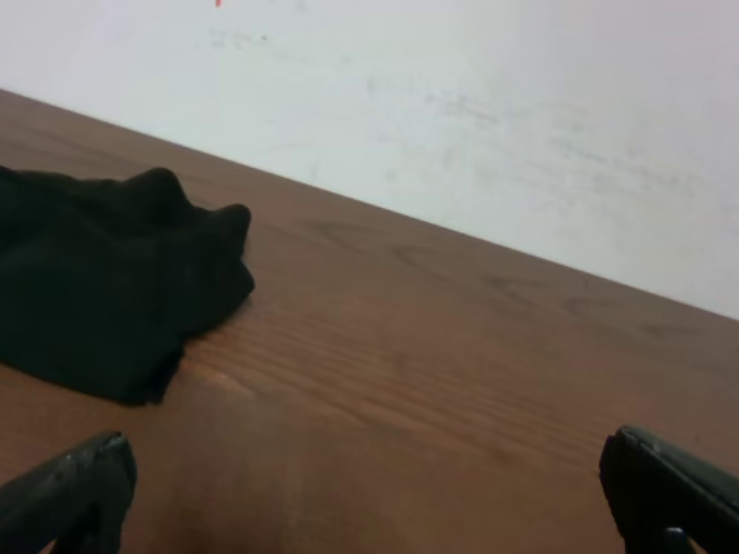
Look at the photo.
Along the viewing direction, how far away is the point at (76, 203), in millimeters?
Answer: Roughly 346 mm.
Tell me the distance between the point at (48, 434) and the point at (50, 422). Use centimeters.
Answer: I get 0.8 cm.
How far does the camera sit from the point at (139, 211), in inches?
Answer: Depth: 14.0 in.
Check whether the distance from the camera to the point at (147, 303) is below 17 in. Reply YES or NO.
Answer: YES.
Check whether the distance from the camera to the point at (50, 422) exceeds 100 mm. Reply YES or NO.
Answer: YES.
